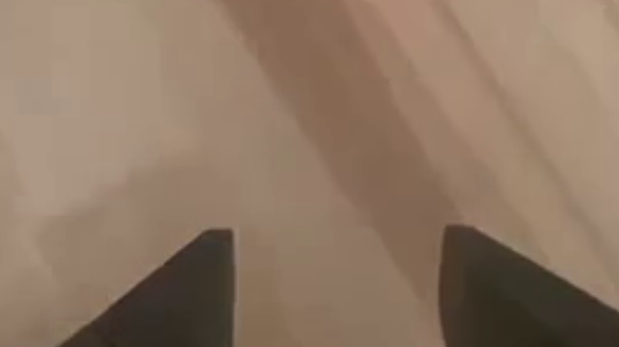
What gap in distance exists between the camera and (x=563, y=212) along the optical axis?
0.194 metres

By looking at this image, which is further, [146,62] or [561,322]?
[146,62]

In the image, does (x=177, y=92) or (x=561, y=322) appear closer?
(x=561, y=322)

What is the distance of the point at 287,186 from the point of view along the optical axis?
189 mm

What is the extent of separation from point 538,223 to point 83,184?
11.3cm

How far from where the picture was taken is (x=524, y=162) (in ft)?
0.638

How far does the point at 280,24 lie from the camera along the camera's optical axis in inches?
7.64

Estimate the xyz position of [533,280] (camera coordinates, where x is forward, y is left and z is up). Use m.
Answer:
(0.089, -0.025, -0.012)

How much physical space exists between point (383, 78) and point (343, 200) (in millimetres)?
33

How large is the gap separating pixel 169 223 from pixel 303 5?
65 millimetres

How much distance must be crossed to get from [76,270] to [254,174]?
0.160ft

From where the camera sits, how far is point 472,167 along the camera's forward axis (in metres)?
0.193

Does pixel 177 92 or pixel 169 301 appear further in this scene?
pixel 177 92

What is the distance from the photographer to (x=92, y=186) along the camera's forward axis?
185 mm

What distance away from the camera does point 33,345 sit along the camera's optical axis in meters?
0.179

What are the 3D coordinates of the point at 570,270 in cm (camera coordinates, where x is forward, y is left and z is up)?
(19.2, -6.4, -2.4)

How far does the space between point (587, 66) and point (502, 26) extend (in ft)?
0.079

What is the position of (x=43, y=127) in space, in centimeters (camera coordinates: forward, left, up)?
(18.6, 6.6, 1.1)

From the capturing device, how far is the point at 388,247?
189 millimetres

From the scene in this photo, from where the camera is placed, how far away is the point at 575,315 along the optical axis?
0.080 metres

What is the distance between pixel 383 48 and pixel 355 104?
17 mm
